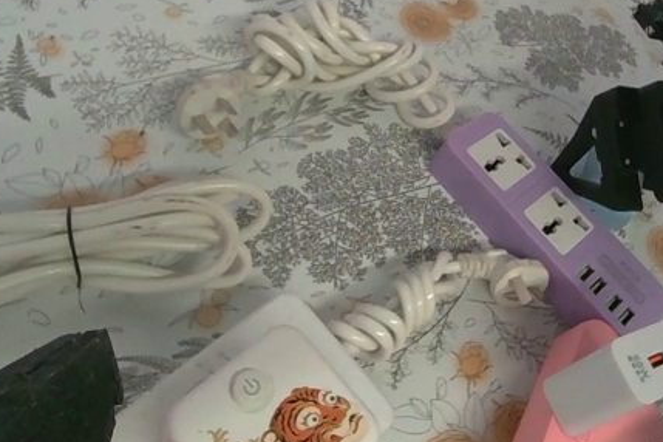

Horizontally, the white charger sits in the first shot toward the right.
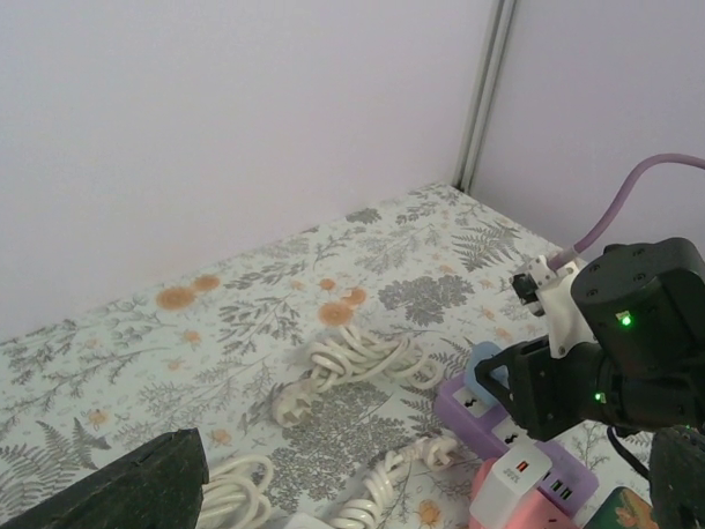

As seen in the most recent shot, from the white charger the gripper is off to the left.
